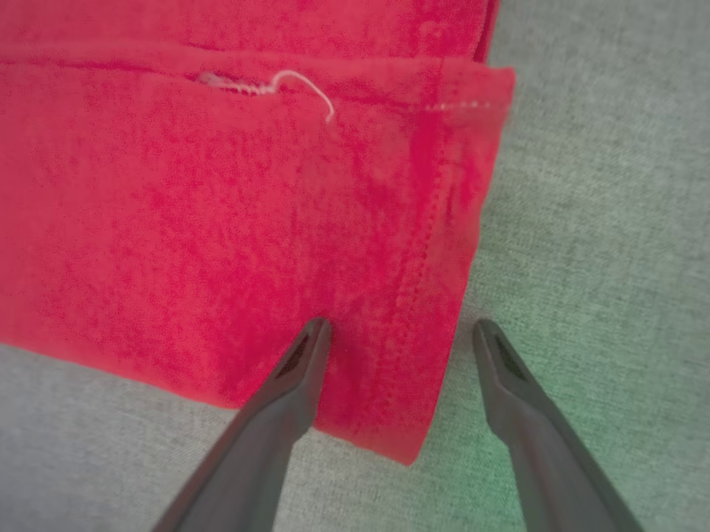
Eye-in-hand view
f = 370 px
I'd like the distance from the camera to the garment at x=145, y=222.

4.6 inches

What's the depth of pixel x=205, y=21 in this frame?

4.4 inches

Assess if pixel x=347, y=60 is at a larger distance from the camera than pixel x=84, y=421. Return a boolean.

false

